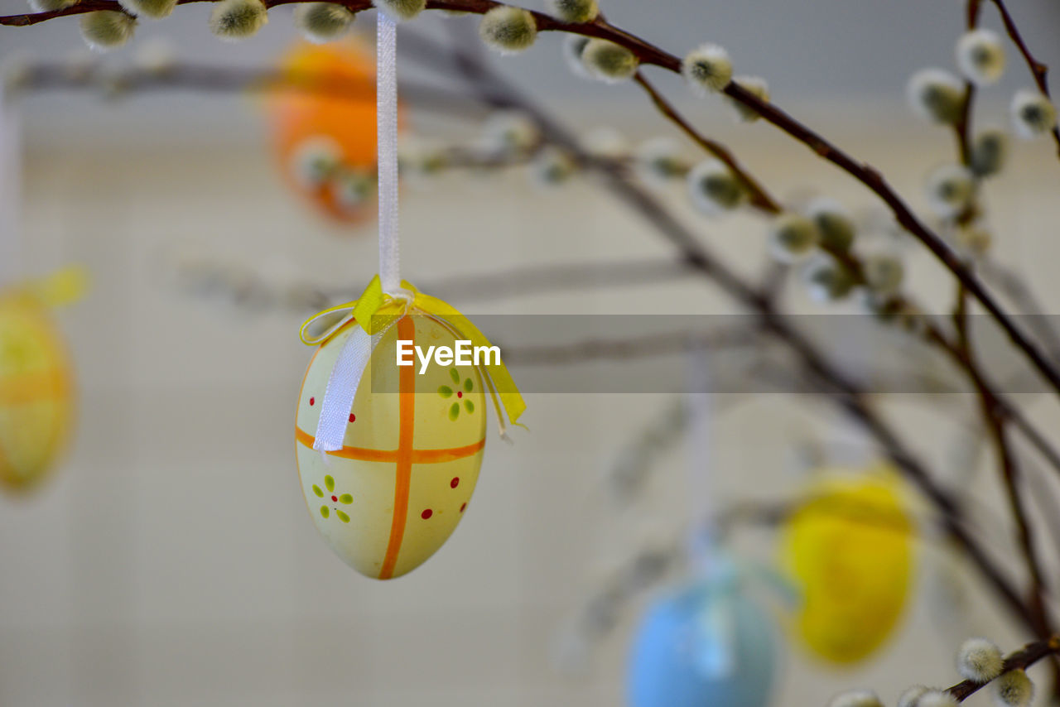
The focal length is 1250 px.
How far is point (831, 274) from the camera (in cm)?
26.2
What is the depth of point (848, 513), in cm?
39.6
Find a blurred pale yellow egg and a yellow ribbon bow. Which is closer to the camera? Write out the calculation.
Blurred pale yellow egg: at (849, 563), depth ≈ 40.7 cm
Yellow ribbon bow: at (421, 305), depth ≈ 24.6 cm
Depths: 24.6 < 40.7
Closer: yellow ribbon bow
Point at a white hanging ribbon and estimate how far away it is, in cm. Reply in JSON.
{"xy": [389, 247], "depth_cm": 24.3}
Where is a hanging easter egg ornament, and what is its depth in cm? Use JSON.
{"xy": [392, 399], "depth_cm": 23.9}
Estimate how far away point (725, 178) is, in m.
0.253
